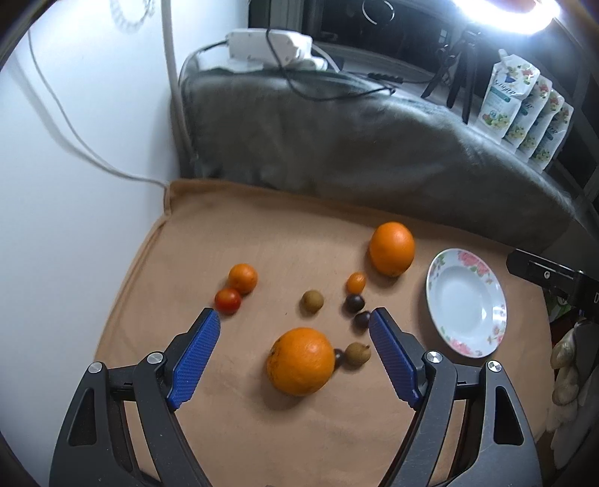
Which one is closer to the lens, the grey rolled blanket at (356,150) or the tan cloth, in this image? Answer in a sentence.
The grey rolled blanket is closer to the camera.
need width of the red tomato
Tell me briefly.
Somewhere near 3.3 cm.
How far does the red tomato at (227,301) sit from the white floral plate at (466,302)? Tell me briefly.
Roughly 35.8 cm in a straight line.
